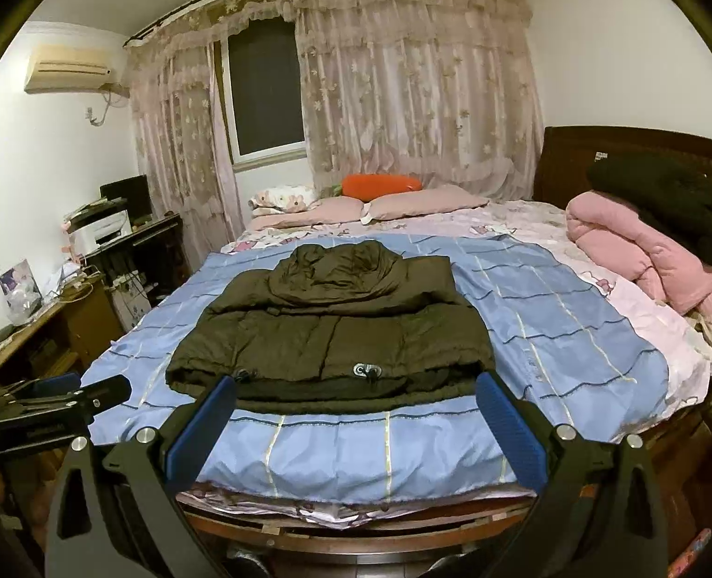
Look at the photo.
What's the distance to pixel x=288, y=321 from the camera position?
Approx. 22.7 in
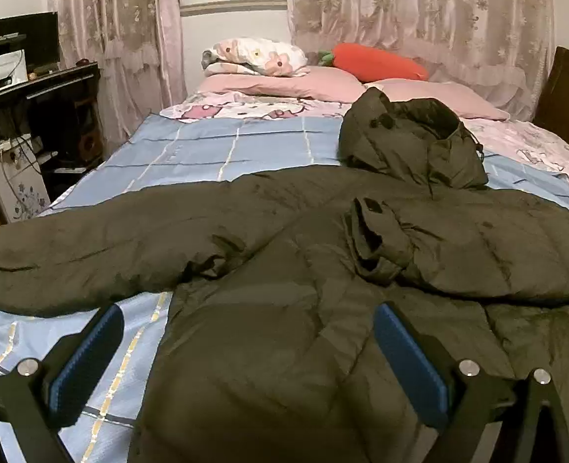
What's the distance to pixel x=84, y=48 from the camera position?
Approx. 48.0 in
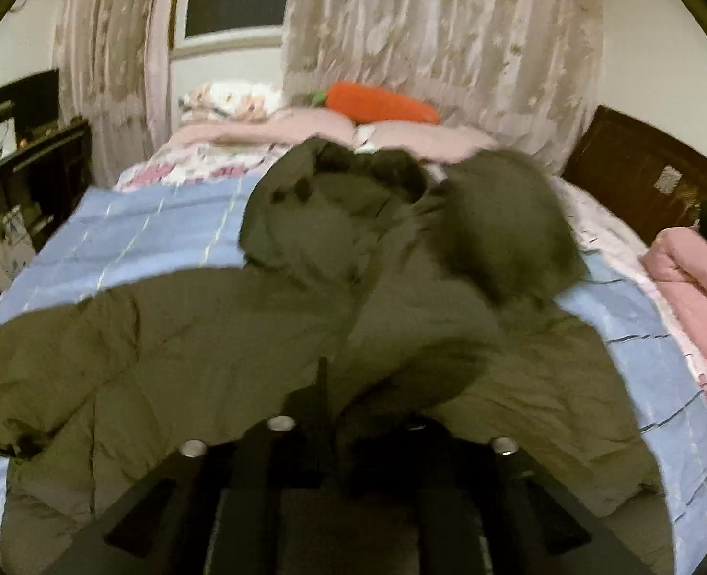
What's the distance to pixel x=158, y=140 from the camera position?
Approx. 42.0 in
